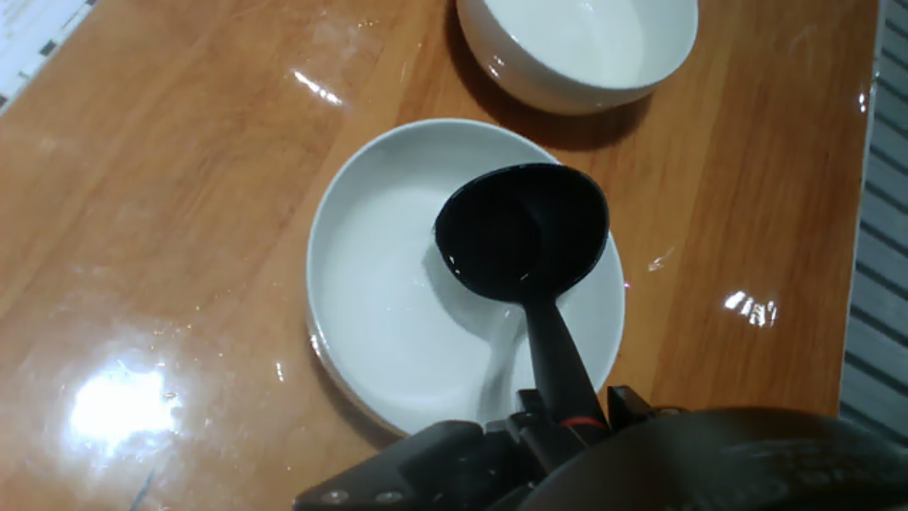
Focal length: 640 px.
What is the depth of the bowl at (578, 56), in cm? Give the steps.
Actual size: about 15.0 cm
Opposite edges: (475, 57), (685, 57)
Size in the image = 685 - 475 = 210 px
Distance from the camera = focal length * actual size / size in the image = 640 * 15.0 / 210 = 45.7 cm
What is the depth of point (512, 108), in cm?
49.0
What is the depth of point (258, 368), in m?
0.367
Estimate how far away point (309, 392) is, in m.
0.373
